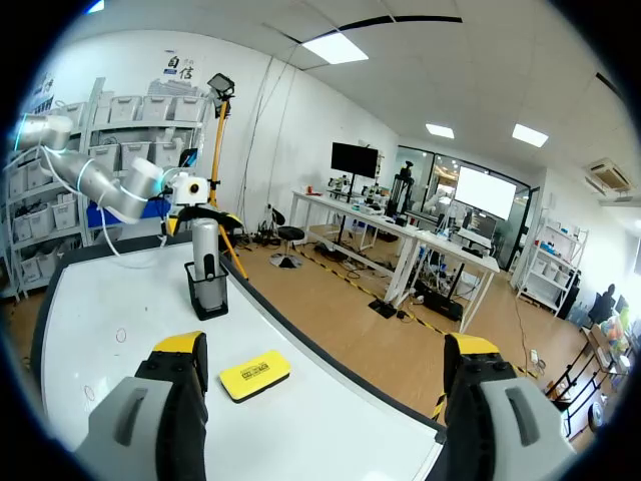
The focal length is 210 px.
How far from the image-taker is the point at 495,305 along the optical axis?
7.226 ft

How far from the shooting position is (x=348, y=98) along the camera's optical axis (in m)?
3.276

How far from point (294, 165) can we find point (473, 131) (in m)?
3.475

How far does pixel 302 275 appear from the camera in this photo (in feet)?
7.095

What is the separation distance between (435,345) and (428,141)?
5216 mm

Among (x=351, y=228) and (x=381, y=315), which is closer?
(x=381, y=315)

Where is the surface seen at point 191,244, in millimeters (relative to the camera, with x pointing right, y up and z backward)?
(-479, 5, -647)

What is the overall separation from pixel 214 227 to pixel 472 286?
2776 millimetres

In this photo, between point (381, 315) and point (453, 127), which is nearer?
point (381, 315)

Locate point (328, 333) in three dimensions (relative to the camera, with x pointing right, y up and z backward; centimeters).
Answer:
(1.6, -63.8, -144.5)

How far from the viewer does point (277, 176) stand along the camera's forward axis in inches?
111.55

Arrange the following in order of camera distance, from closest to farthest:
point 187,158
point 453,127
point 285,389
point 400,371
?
point 285,389 → point 400,371 → point 187,158 → point 453,127

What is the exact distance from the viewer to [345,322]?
1.594m

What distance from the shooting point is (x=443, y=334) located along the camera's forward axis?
62.21 inches

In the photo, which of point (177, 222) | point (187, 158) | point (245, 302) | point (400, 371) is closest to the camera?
point (177, 222)

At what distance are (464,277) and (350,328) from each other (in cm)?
185.9

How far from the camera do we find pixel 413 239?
1.677 meters

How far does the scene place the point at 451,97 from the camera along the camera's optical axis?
2117 millimetres

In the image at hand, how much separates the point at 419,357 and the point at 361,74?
3.468m

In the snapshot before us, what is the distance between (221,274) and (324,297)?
5.115ft

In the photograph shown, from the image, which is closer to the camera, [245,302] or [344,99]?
[245,302]

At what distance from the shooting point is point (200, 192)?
40.7 centimetres

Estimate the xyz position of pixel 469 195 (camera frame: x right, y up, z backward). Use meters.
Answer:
(1.366, 0.472, -1.636)
